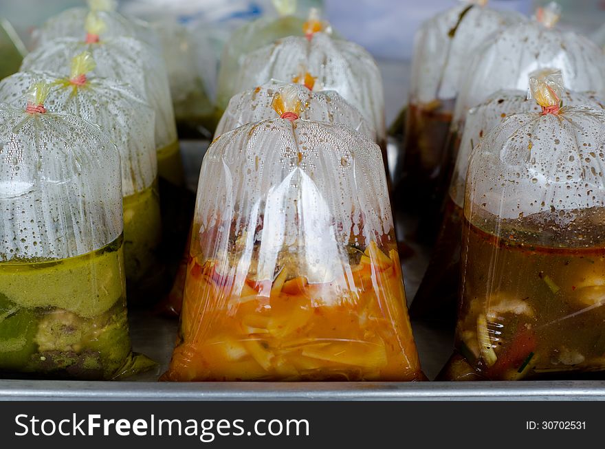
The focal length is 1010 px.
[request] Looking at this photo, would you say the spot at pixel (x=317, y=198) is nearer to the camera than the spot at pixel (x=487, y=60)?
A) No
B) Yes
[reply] B) Yes
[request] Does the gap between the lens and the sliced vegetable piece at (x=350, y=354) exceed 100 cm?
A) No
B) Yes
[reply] A) No
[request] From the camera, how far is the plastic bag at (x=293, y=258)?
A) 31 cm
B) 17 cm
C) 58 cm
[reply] C) 58 cm
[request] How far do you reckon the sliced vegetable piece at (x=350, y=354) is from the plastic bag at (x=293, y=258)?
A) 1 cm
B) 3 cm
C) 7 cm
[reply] C) 7 cm
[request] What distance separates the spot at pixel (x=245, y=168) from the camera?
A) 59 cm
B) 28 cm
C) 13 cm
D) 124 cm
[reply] A) 59 cm
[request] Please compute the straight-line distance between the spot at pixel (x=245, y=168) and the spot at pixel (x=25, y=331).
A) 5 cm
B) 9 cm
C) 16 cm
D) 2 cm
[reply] C) 16 cm
